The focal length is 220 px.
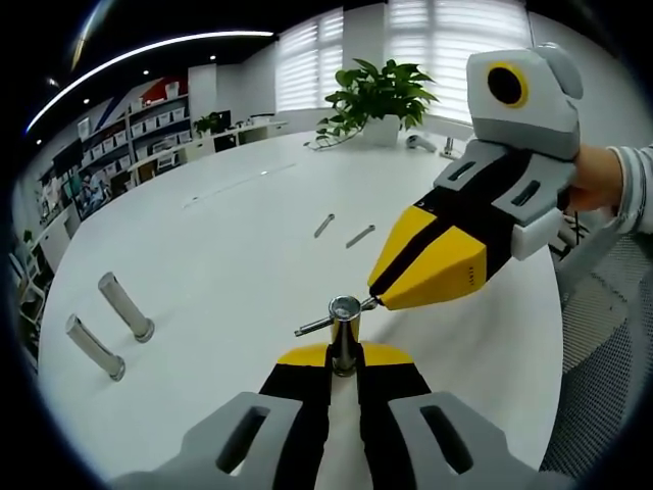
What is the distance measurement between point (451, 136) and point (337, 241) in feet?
7.54

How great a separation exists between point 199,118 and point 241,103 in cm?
114.4

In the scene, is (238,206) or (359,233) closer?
(359,233)

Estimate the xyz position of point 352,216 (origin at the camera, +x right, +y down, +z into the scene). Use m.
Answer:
(0.015, -0.043, 0.282)

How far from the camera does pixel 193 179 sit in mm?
482

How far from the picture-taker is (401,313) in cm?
15.9

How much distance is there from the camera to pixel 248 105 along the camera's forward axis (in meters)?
3.80

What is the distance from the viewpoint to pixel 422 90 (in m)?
0.56

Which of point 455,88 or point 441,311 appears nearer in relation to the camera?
point 441,311

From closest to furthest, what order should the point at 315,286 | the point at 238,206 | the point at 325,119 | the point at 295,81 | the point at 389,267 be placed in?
the point at 389,267 < the point at 315,286 < the point at 238,206 < the point at 325,119 < the point at 295,81

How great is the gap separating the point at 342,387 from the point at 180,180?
2.268 feet

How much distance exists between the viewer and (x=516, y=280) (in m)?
0.18

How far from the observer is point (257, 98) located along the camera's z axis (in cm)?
354.9

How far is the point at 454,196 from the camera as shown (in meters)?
0.10

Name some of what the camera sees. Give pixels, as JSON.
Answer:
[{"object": "cotter pin", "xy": [313, 327]}]

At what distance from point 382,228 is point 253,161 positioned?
0.49 meters

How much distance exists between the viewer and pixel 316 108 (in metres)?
2.83

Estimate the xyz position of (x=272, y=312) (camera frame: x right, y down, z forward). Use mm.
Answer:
(-54, 50, 159)
